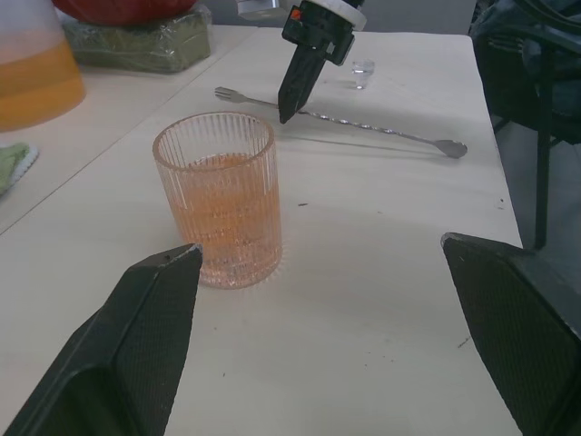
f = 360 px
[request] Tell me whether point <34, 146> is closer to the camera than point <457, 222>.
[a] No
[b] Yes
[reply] a
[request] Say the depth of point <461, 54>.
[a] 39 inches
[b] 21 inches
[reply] b
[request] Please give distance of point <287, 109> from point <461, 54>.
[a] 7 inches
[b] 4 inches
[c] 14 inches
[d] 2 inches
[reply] c
